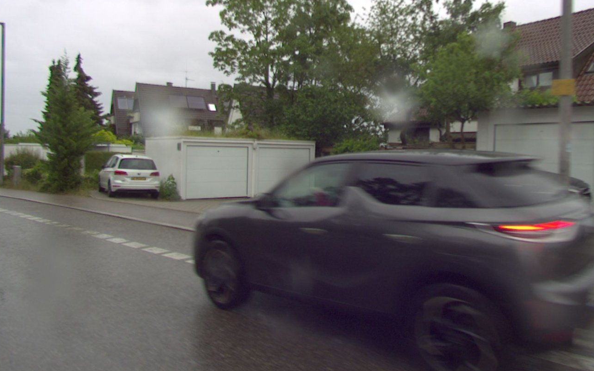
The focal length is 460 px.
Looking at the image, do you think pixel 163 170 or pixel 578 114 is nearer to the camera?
pixel 578 114

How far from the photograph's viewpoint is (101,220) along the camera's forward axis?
11.8 meters

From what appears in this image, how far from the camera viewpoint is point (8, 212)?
13963mm

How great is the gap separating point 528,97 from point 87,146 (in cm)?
1665

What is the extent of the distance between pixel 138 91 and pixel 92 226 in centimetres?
4837

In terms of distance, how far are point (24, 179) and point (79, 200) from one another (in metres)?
9.02

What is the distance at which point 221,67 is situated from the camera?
82.2ft

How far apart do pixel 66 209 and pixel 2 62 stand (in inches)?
560

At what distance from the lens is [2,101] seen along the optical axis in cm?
2430

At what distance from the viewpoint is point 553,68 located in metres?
5.66

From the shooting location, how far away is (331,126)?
20.9 meters

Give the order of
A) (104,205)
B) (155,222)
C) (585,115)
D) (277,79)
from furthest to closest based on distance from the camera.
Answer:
1. (277,79)
2. (104,205)
3. (155,222)
4. (585,115)

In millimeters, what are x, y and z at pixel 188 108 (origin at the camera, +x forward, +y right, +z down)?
(56668, -13034, -9059)

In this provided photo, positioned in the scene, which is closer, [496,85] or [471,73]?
[496,85]

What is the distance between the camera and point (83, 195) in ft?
60.0

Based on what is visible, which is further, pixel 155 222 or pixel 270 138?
pixel 270 138

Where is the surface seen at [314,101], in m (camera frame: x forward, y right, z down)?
(20.79, 0.82, -3.73)

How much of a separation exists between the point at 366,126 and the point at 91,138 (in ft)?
51.0

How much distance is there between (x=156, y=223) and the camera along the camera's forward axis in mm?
10854

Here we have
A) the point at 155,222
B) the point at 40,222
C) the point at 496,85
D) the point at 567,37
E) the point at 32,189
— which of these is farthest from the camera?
the point at 32,189

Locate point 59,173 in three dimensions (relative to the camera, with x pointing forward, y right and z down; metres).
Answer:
(19.25, -9.36, -0.49)

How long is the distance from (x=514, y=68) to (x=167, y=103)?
166ft

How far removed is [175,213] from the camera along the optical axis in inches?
482
